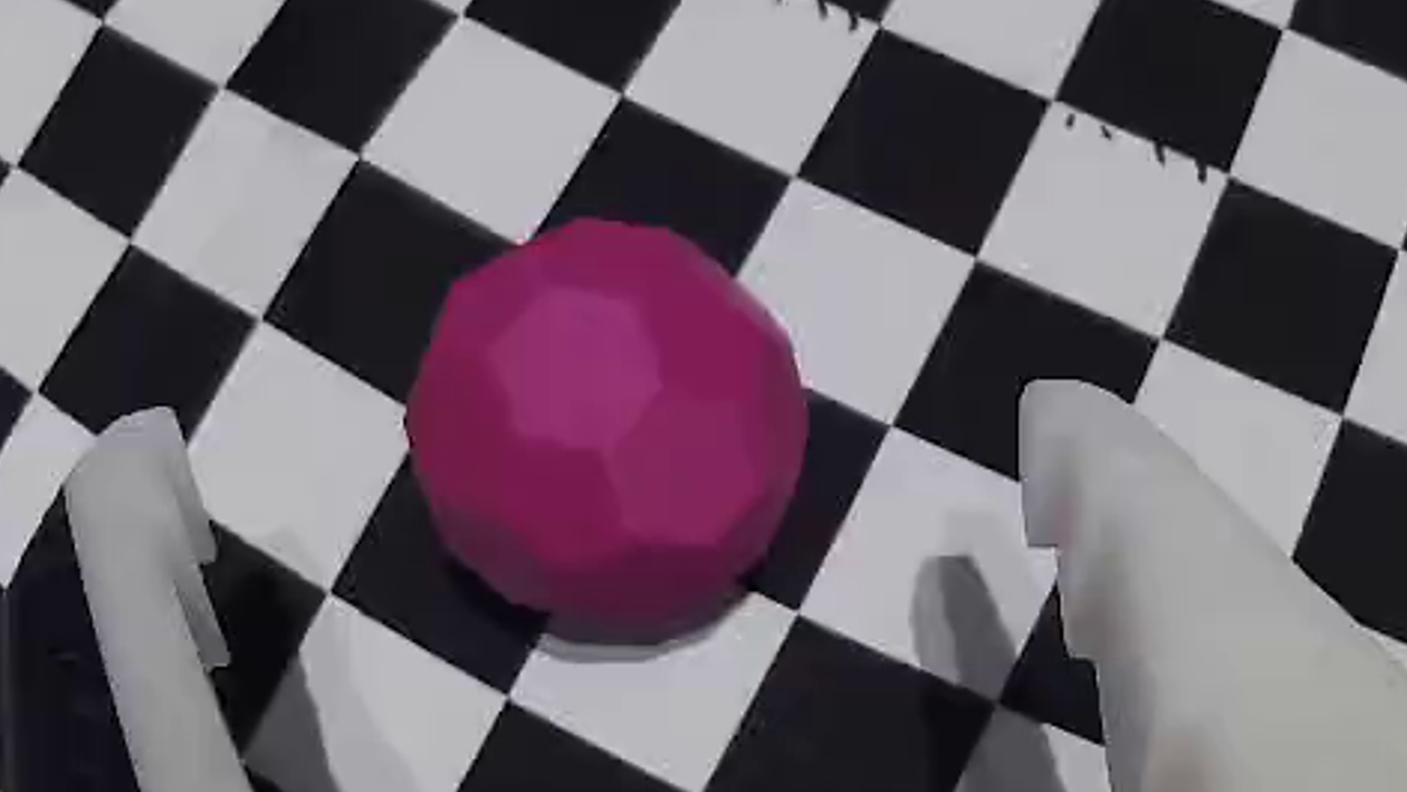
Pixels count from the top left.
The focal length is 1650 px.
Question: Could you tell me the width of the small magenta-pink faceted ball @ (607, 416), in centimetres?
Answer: ~3.1 centimetres

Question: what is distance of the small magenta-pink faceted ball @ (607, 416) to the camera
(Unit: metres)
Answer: ~0.120 metres

